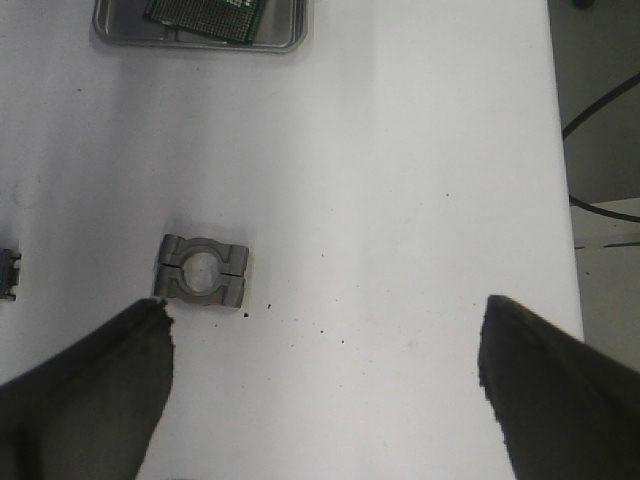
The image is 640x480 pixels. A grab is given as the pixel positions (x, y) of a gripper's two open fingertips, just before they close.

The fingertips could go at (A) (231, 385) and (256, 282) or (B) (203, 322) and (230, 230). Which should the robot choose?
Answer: B

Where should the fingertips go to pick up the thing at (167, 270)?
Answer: [[194, 321], [212, 223]]

